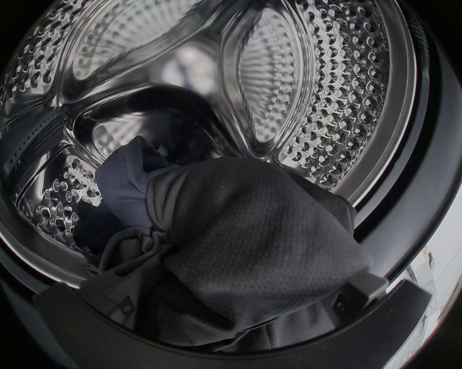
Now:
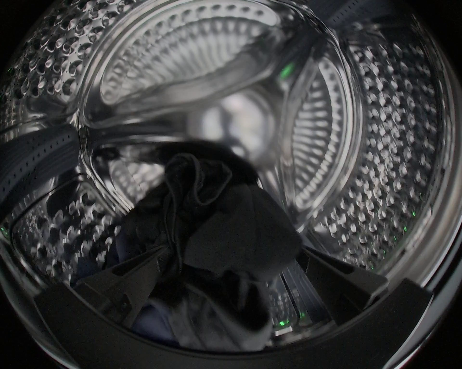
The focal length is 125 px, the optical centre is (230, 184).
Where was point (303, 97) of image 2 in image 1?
[244, 39]
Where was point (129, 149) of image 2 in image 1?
[105, 109]
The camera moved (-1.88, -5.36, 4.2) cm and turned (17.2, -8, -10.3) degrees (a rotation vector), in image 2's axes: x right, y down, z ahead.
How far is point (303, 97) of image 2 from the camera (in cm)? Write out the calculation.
In image 1: (244, 39)
Lens distortion: too large to triangulate
Estimated depth ~ 12.8 cm
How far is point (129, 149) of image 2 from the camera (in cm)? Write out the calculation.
In image 1: (105, 109)
Lens distortion: too large to triangulate
Estimated depth ~ 14.6 cm
